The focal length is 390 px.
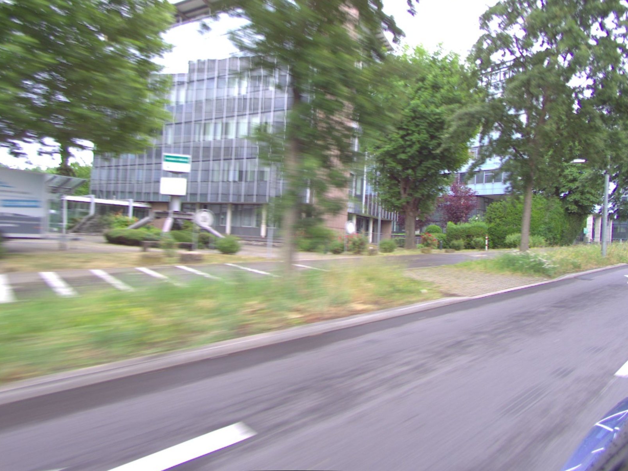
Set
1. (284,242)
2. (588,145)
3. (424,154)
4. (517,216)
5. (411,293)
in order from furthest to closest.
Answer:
(517,216) → (424,154) → (588,145) → (411,293) → (284,242)

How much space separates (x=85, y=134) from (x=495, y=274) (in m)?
13.6

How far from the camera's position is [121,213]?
1587 inches

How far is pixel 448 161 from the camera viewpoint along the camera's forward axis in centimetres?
2267

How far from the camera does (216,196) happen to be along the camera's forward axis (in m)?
33.9

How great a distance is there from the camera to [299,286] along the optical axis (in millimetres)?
6578

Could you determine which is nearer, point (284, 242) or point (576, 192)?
point (284, 242)

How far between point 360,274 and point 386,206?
16.4 meters

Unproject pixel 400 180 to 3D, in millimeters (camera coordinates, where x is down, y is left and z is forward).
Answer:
(-3379, -5502, 25125)

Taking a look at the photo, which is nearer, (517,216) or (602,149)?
(602,149)

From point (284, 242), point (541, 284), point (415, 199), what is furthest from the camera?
point (415, 199)

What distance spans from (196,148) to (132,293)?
3162 cm

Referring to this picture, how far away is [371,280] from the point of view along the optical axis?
8672mm

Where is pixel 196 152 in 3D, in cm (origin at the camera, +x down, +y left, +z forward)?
(-732, 1073, 3490)

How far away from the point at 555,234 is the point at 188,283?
39.2 m

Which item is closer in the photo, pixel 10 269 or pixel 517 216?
pixel 10 269

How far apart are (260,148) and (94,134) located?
18.6 ft

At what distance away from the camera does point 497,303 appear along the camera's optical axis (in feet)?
28.0

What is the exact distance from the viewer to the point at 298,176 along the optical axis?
6803mm

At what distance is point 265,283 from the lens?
717 cm

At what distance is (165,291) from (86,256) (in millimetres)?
7016

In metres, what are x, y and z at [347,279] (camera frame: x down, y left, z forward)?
(0.80, -0.63, 7.39)

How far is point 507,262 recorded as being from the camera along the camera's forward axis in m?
14.9
